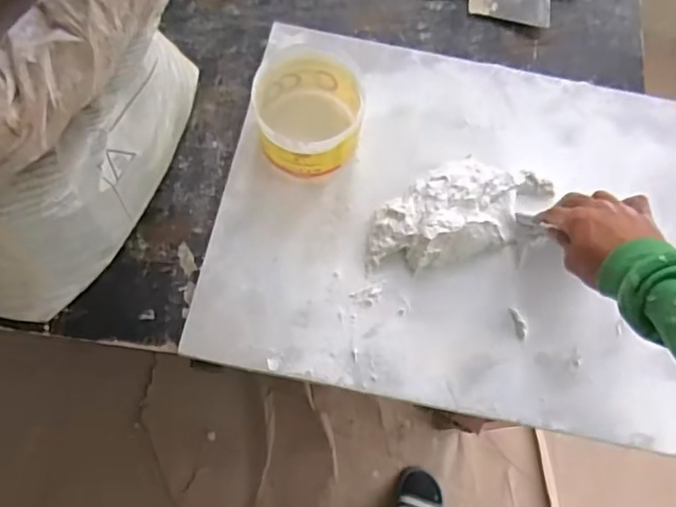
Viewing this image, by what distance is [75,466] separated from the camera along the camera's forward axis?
1292 mm

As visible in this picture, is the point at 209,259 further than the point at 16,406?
No

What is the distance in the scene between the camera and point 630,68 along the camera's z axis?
724mm

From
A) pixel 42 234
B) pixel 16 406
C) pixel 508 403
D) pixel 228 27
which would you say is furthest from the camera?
pixel 16 406

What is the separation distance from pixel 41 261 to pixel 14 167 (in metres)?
0.154

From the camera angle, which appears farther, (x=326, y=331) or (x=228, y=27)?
(x=228, y=27)

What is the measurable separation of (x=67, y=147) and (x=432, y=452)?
43.67 inches

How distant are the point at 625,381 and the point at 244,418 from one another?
908 millimetres

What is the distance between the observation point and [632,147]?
0.674 m

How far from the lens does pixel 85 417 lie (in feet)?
4.286

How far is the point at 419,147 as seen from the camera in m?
0.664

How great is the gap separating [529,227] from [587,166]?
119mm

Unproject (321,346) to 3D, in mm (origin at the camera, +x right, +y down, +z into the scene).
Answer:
(-16, 94, 589)

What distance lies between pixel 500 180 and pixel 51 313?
1.618 ft

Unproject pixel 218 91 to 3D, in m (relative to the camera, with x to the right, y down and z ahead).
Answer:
(-0.140, -0.191, 0.687)

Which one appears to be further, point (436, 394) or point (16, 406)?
point (16, 406)

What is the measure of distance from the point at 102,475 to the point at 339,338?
3.203ft

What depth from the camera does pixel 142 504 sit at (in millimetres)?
1277

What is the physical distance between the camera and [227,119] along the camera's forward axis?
0.679 metres

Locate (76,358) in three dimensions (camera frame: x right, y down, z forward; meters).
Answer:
(-0.575, 0.231, 1.284)

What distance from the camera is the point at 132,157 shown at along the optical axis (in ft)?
1.682

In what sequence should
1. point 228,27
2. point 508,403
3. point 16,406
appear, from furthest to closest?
point 16,406
point 228,27
point 508,403

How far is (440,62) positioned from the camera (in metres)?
0.695
